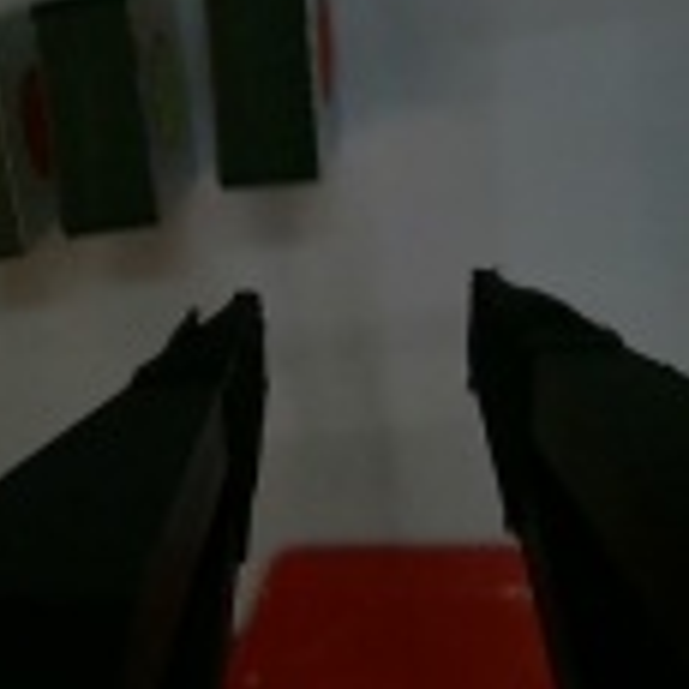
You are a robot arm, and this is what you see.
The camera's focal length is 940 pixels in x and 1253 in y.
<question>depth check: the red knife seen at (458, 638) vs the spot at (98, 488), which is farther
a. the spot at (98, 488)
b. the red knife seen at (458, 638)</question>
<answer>b</answer>
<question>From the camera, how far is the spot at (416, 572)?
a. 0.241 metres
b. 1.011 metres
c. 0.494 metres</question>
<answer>a</answer>
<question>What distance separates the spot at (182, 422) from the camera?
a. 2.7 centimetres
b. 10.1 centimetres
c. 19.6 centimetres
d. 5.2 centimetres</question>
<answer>b</answer>
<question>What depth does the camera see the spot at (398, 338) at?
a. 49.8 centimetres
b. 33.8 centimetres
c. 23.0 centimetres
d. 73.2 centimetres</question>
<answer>c</answer>
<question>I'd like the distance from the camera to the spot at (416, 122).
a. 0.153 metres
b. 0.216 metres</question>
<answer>b</answer>
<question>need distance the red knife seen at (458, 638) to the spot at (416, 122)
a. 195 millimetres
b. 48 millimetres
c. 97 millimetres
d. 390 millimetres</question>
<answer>c</answer>
